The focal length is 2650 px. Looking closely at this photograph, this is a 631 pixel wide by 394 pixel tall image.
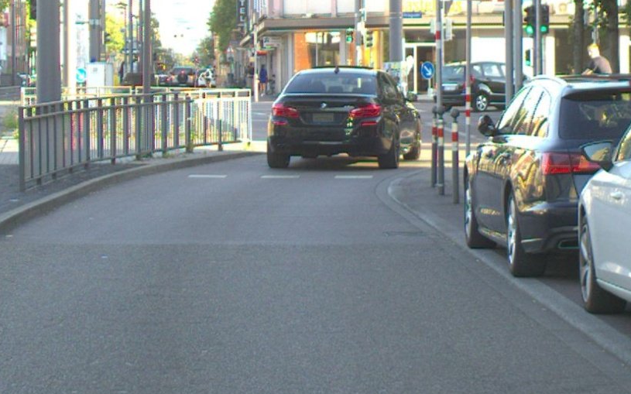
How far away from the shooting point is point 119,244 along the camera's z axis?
73.1 ft

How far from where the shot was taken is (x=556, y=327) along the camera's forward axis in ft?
51.6

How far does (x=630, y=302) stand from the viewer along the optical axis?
15.9 meters

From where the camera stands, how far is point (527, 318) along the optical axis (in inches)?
637

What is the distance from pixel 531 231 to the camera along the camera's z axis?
1909cm

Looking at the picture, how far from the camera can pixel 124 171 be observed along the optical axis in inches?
1336

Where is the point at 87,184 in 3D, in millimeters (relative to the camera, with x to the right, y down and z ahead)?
(-2610, -143, 30392)

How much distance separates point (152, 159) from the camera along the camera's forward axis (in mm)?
36840

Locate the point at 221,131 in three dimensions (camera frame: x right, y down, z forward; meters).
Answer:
(-1.47, -1.00, 41.17)

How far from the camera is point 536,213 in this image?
734 inches

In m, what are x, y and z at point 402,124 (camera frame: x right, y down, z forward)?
(1.23, -1.02, 37.42)

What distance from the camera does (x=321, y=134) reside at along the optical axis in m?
37.4
